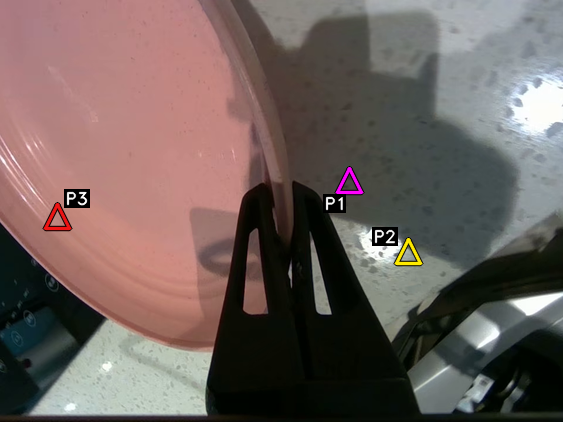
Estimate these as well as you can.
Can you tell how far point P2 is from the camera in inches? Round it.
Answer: 6 in.
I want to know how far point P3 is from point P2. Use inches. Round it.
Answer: 8 in.
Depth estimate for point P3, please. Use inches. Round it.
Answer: 8 in.
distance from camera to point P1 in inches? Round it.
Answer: 6 in.
